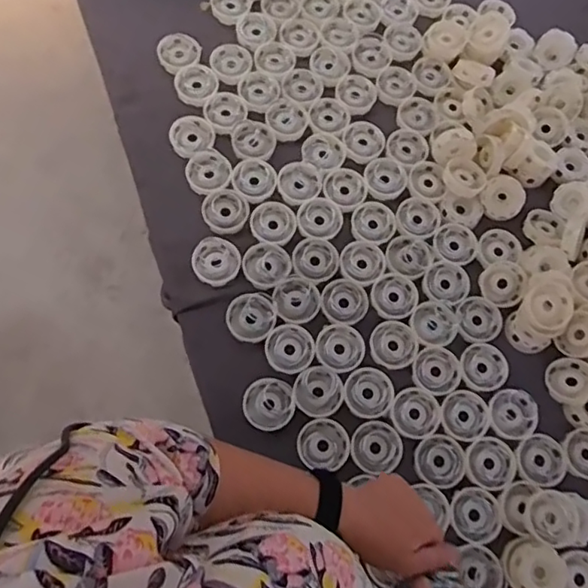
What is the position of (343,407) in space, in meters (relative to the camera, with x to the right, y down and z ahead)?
(0.060, 0.138, 0.703)

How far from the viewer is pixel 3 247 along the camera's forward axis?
1404 mm

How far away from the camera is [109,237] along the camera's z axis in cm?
144.4

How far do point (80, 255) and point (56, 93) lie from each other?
17.38 inches

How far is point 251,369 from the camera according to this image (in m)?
0.72

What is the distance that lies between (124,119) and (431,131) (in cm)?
43.1

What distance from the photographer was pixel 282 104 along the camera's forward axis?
2.728 ft

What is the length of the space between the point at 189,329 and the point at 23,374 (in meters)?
0.77

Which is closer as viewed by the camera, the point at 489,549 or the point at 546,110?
the point at 489,549

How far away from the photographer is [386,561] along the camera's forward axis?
46.9cm

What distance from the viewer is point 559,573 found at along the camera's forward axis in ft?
2.06

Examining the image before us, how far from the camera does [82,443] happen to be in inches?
14.03

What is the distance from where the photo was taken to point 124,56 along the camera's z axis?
85.6 centimetres

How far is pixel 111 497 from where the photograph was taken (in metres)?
0.30

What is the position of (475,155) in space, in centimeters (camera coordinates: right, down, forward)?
(24.7, -18.9, 79.0)

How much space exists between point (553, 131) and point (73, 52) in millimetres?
1263

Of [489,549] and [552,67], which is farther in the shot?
[552,67]

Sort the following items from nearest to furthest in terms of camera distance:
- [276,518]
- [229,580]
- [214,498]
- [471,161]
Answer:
[229,580], [276,518], [214,498], [471,161]

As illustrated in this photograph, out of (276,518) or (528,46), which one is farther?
(528,46)

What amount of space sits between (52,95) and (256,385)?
3.872 ft

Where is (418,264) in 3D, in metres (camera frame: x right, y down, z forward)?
(0.162, -0.039, 0.756)

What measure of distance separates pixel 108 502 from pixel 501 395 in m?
0.53

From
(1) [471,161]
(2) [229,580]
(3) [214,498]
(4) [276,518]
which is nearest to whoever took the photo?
(2) [229,580]
